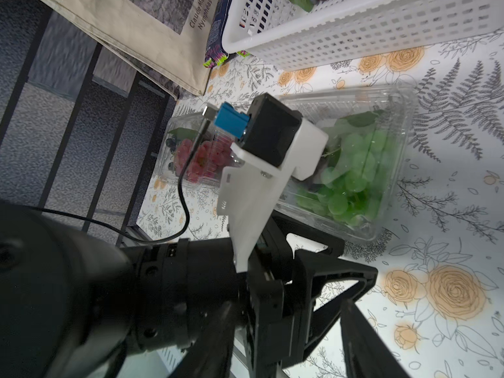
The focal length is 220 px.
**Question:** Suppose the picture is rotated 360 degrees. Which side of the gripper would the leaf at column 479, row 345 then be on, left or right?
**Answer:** right

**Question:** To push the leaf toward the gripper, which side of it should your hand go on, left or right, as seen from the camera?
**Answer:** right

